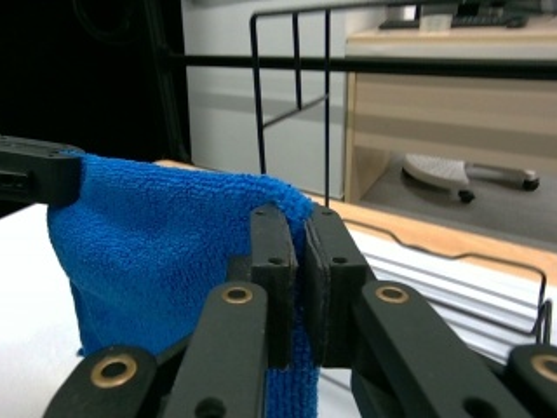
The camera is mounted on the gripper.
Taking depth into account, the spot at pixel (310, 74) and the spot at pixel (510, 337) are 4 feet apart.
The spot at pixel (298, 129) lies at a distance from the spot at pixel (270, 199) of about 5 feet.
Checking the spot at pixel (510, 337) against the spot at pixel (310, 74), the farther from the camera turns out to be the spot at pixel (310, 74).
The distance from the spot at pixel (354, 21) to the spot at pixel (6, 317) is 5 feet.
